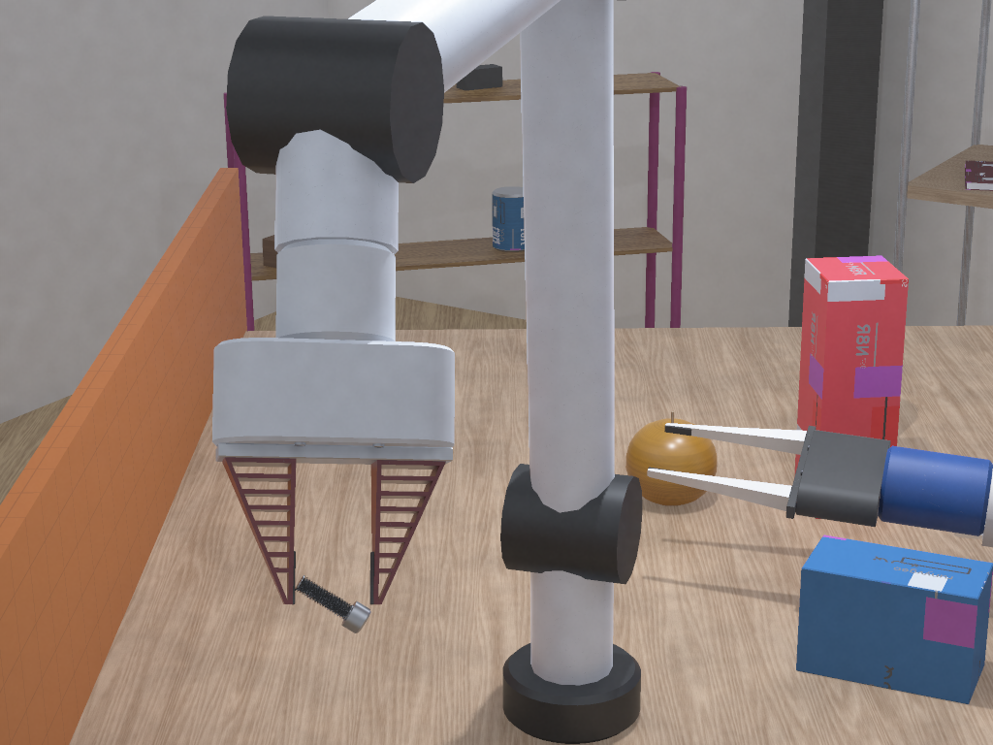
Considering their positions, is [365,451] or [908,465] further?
[908,465]

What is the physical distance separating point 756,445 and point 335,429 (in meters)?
0.700

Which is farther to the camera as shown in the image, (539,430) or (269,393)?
(539,430)

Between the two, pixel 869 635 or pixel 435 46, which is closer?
pixel 435 46

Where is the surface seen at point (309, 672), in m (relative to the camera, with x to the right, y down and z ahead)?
(-0.133, 0.213, 1.285)

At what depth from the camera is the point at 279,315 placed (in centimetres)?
79.1

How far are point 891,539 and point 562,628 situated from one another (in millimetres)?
420

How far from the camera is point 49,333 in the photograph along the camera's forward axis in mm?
4358

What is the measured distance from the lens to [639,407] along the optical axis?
1790 mm

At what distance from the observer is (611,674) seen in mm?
1207

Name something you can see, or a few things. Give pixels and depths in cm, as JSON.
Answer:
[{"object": "bolt", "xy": [336, 605], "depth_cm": 78.1}]

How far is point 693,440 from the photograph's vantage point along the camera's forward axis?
1529 millimetres

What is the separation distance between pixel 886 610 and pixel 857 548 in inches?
2.37

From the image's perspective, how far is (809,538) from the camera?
4.899ft

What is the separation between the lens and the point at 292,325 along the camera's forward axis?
2.566 feet

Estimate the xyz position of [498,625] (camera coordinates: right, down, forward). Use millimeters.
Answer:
(2, 189, 1351)

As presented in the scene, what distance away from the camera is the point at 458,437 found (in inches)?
67.57

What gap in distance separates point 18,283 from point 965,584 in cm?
336.3
